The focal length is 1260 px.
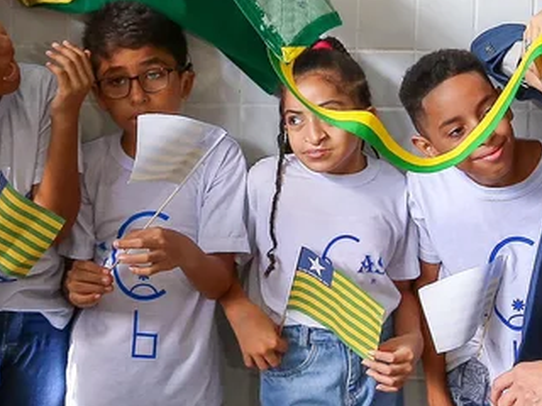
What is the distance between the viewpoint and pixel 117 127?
269 centimetres

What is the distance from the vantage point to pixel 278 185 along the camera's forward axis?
2.55m

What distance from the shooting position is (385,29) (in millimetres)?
2627

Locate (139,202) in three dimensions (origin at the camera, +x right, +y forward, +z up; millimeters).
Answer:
(-257, 2562, 2)

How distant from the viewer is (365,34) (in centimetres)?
264

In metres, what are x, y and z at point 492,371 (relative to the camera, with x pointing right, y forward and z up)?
(0.45, 2.51, -0.34)

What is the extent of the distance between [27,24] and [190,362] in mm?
784

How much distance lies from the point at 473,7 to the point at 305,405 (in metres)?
0.89

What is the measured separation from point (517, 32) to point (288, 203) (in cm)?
57

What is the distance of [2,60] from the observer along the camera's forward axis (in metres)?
2.47

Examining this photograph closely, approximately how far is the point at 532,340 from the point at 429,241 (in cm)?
34

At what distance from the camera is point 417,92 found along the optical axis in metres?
2.44

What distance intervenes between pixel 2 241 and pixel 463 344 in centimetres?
90

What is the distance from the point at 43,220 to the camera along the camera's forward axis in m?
2.34

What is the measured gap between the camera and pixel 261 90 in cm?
267

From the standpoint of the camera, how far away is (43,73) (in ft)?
8.44

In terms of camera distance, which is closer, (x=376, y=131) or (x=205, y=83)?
(x=376, y=131)

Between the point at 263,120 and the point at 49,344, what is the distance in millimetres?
633

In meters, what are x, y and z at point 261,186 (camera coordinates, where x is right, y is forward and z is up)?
(-0.02, 2.57, 0.03)
